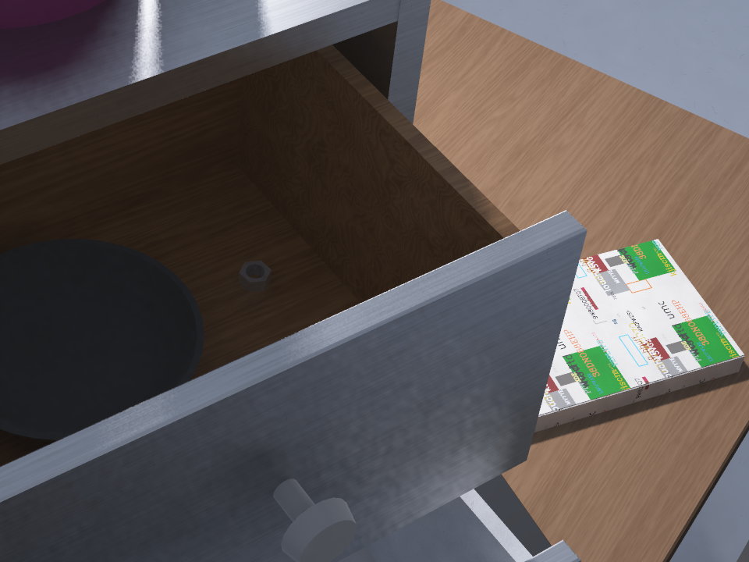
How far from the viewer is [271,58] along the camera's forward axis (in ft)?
2.086

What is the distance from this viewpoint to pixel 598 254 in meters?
1.459

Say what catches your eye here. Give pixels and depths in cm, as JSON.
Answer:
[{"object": "bowl", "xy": [89, 335], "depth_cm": 71.4}]

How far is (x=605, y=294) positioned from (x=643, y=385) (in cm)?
10.2

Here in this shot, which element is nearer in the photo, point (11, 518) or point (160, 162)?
point (11, 518)

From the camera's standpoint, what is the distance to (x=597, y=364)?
1370 mm

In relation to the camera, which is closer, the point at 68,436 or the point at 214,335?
the point at 68,436

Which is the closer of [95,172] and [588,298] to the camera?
[95,172]

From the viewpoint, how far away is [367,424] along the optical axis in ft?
1.948

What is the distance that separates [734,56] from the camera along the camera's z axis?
2955 millimetres

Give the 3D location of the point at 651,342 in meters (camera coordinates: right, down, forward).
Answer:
(0.234, 0.052, 1.392)

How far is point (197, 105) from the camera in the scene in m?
0.757

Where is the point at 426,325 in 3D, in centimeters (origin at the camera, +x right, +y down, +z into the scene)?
(1.8, 1.5, 57.3)

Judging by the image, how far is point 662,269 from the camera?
1.454 metres

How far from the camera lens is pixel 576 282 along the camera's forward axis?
1432mm

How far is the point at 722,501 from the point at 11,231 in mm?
1684

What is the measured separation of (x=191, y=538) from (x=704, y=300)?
0.931 metres
